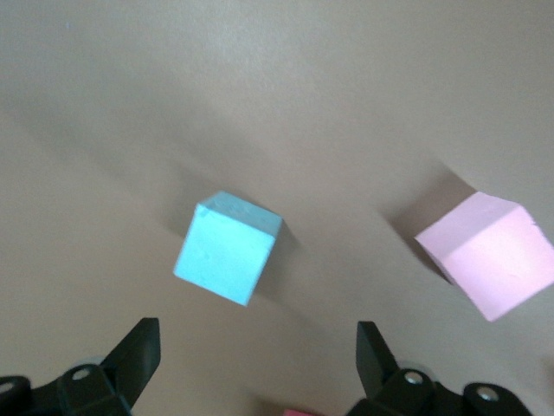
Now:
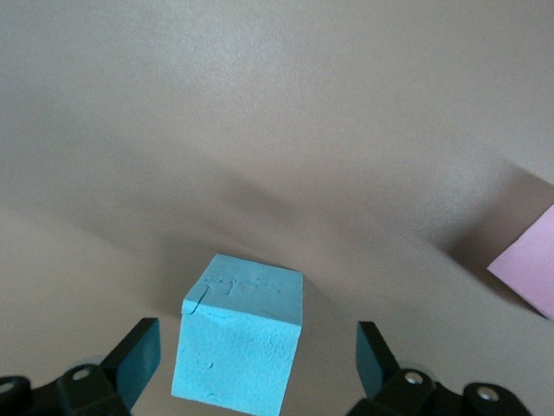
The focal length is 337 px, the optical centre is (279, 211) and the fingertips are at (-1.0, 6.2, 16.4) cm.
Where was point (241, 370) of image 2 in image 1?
[227, 263]
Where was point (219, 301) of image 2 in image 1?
[221, 211]
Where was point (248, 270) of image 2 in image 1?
[243, 205]
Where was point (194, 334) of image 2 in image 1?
[199, 230]
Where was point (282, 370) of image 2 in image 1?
[255, 267]
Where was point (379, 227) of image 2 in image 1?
[341, 192]
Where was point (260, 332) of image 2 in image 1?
[246, 237]
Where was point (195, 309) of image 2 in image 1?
[203, 211]
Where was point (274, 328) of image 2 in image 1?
[256, 235]
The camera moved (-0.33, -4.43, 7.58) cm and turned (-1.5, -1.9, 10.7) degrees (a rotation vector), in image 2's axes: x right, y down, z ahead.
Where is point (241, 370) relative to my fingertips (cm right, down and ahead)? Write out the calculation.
Match in image 1: (227, 263)
Lens distortion: small
Corrected for the turn = (227, 263) rotated by (1.5, 1.9, -10.7) degrees = (248, 261)
Shift in y = 261 − 370 = -109 px
Pixels from centre = 261 − 211 = 50 px
Depth = (focal length × move down − pixels from centre × move ahead) / shift = (337 × (-4.43) − 50 × 7.58) / (-109) = (-1492.91 − 379) / (-109) = -1871.91 / (-109) = 17.2 cm
Right of the camera = (x − centre x) × depth / focal length = (241 − 279) × 17.2 / 337 = -1.9 cm
Down from the camera = (y − centre y) × depth / focal length = (370 − 211) × 17.2 / 337 = 8.1 cm
Offset = (right, down, depth) − fingertips = (-1.9, 8.1, 17.2) − (-1.0, 6.2, 16.4) = (-0.9, 1.9, 0.8) cm
Between the fingers? no
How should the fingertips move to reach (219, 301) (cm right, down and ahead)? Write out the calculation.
Match in image 1: (221, 211)
Lens distortion: small
Corrected for the turn = (221, 211) rotated by (1.5, 1.9, -10.7) degrees = (233, 212)
Shift in y = 212 − 301 = -89 px
Pixels from centre = 212 − 211 = 1 px
Depth = (focal length × move down − pixels from centre × move ahead) / shift = (337 × (-4.43) − 1 × 7.58) / (-89) = (-1492.91 − 7.58) / (-89) = -1500.49 / (-89) = 16.9 cm
Right of the camera = (x − centre x) × depth / focal length = (219 − 279) × 16.9 / 337 = -3.0 cm
Down from the camera = (y − centre y) × depth / focal length = (301 − 211) × 16.9 / 337 = 4.5 cm
Offset = (right, down, depth) − fingertips = (-3.0, 4.5, 16.9) − (-1.0, 6.2, 16.4) = (-2.0, -1.7, 0.5) cm
Between the fingers? maybe
